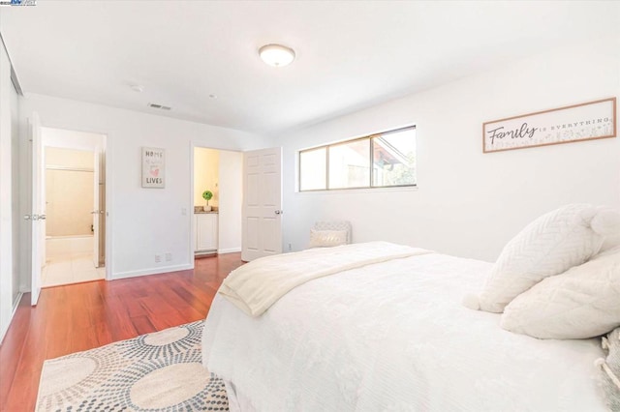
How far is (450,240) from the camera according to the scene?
3.02m

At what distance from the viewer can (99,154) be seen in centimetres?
464

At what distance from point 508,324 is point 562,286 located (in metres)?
0.17

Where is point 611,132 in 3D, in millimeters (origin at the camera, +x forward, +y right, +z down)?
(2129, 2327, -564)

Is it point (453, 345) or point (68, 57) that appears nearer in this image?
point (453, 345)

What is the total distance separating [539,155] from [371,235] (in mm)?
1988

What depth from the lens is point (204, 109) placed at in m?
3.99

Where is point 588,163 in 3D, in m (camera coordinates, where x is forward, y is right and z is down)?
(2.23, 2.25, -0.34)

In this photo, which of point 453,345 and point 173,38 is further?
point 173,38

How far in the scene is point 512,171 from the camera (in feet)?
8.56

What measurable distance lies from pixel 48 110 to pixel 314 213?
12.6 feet

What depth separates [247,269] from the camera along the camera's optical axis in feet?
4.97

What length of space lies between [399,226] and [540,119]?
1.72m

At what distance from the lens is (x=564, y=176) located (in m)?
2.34

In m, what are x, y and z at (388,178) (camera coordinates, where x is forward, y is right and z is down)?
(3.77, 1.08, -0.38)

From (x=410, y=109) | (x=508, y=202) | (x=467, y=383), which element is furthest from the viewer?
(x=410, y=109)

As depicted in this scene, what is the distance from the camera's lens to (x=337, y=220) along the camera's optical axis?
4.27 metres

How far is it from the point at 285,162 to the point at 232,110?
5.01ft

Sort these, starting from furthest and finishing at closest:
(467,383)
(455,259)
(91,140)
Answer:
(91,140), (455,259), (467,383)

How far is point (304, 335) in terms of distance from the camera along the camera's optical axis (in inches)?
39.0

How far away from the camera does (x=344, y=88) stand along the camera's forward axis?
321cm

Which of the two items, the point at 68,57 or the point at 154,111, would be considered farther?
the point at 154,111

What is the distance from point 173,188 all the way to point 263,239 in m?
1.71
